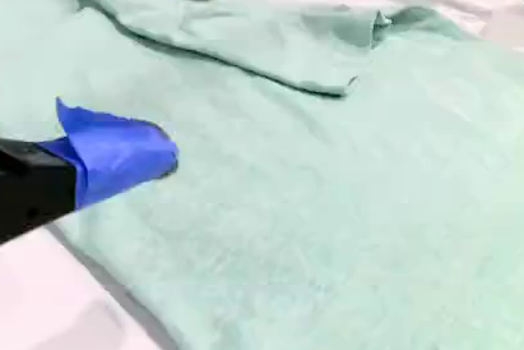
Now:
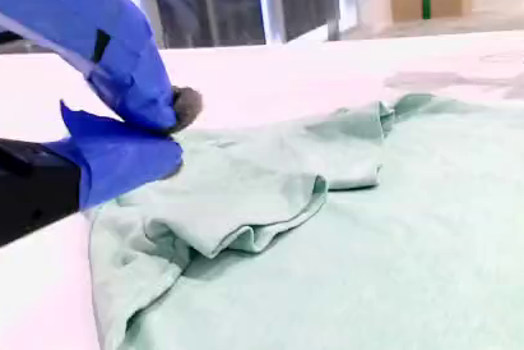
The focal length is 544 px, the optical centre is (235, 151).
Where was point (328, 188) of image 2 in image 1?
[301, 87]
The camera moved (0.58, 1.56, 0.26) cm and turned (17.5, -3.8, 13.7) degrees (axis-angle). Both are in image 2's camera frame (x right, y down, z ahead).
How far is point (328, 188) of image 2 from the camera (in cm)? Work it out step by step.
In image 1: (301, 87)
Lens distortion: too large to triangulate
Estimated depth ≈ 20.0 cm
